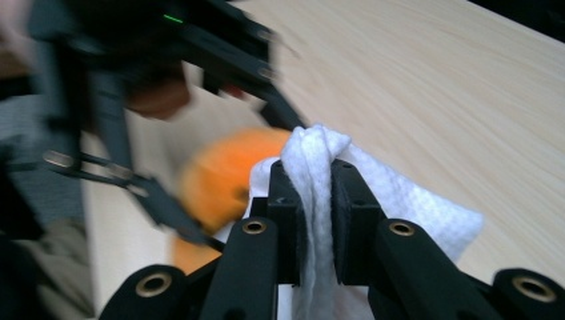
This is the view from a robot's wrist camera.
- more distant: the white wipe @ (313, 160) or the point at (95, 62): the point at (95, 62)
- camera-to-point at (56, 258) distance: 295 mm
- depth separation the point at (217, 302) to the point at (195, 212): 59 mm
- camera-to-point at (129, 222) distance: 226 mm
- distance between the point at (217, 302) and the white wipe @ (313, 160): 54 mm
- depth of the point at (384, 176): 110 mm
